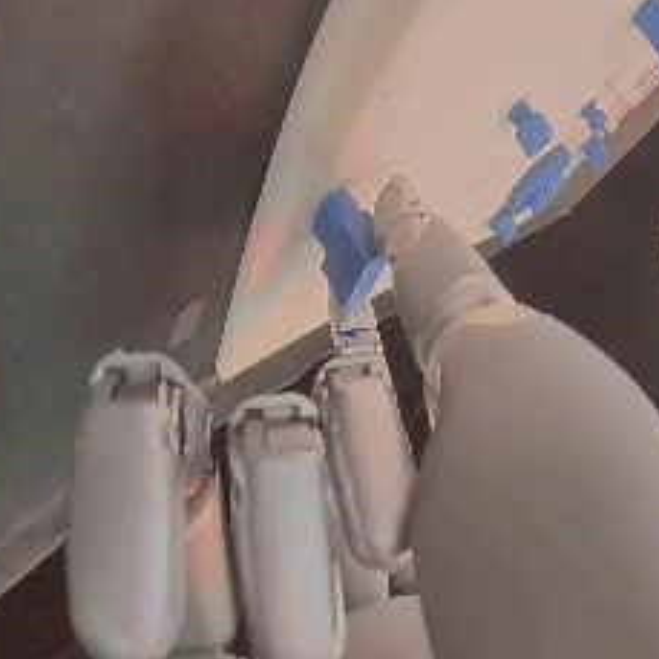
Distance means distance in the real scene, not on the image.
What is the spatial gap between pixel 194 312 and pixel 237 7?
0.282 feet

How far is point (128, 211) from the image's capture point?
83 mm

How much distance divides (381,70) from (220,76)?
0.033 m

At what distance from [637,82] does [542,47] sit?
0.198m

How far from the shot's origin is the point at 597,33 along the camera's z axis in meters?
0.103

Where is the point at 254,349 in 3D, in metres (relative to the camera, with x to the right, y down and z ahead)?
(-0.037, 0.008, 0.193)

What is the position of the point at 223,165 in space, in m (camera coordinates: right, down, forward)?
(-0.027, -0.031, 0.093)

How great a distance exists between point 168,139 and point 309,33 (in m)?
0.034

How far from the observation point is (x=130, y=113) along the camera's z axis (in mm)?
66

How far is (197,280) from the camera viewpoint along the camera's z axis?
4.78 inches

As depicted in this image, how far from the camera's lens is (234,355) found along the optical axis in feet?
0.592

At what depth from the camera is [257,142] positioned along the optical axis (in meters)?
0.095

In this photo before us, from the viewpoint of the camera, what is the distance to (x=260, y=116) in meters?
0.088

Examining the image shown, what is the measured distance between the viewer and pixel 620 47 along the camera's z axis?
125 millimetres

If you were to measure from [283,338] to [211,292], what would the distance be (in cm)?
8.1

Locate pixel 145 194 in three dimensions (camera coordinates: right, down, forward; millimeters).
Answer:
(-42, -24, 83)

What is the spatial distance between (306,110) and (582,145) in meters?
0.315

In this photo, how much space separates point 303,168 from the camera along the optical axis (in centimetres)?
10.4
